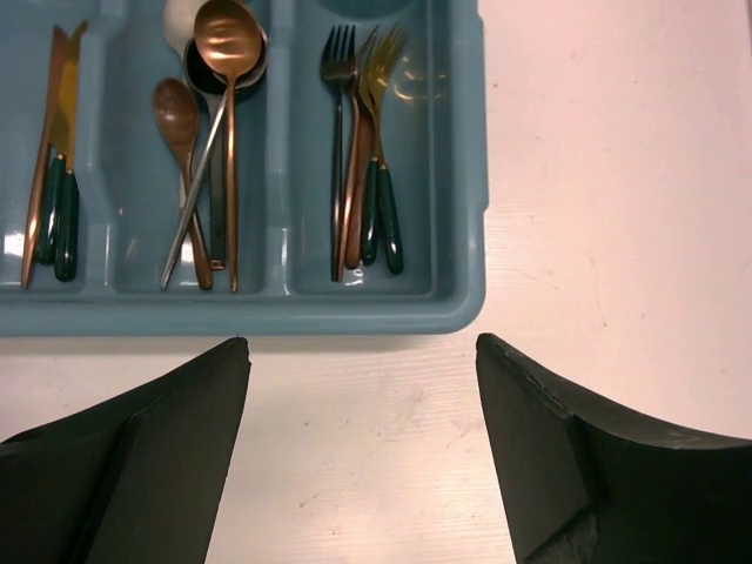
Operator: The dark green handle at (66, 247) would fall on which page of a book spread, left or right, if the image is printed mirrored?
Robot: right
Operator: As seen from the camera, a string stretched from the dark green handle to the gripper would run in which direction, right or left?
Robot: right
